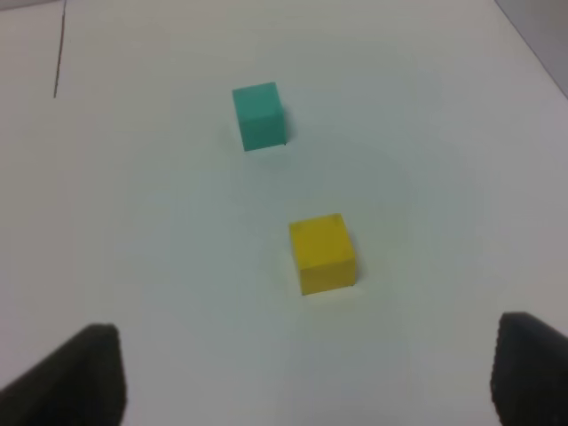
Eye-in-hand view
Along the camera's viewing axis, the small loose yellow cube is 371 millimeters out.
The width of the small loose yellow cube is 41 millimeters.
